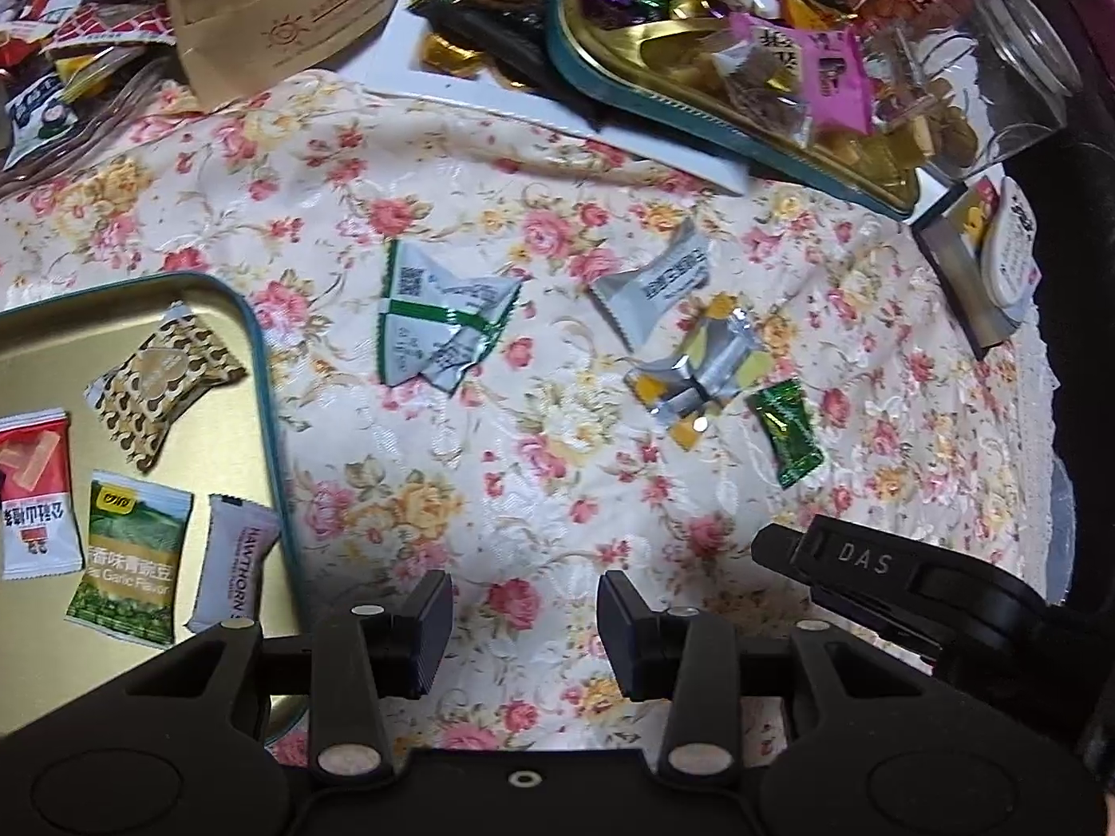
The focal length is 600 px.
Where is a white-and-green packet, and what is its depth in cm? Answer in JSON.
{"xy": [440, 323], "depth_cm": 24.3}
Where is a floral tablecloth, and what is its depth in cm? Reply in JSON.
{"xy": [440, 189], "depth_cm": 28.2}
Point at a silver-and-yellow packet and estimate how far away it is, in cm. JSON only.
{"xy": [696, 375], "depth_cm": 28.9}
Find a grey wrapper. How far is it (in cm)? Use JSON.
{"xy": [653, 284], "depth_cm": 28.3}
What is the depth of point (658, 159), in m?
0.299
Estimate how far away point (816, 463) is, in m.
0.314
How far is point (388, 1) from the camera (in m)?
0.266
